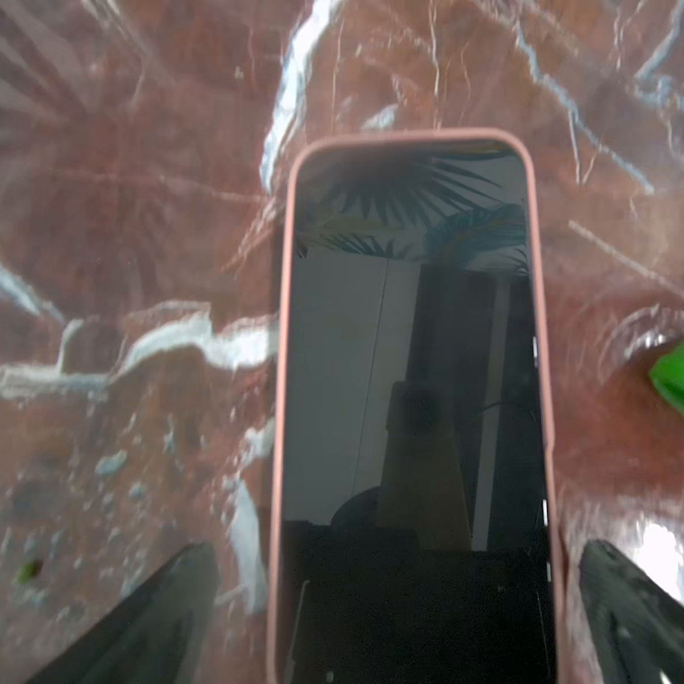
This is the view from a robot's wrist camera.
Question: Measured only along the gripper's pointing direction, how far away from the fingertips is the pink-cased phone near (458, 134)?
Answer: 69 mm.

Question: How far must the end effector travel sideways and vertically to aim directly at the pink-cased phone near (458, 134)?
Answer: 20 mm to the right, 88 mm up.

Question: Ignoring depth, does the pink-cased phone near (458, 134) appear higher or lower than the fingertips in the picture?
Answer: Higher.

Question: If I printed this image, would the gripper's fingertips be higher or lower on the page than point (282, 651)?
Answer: Higher.

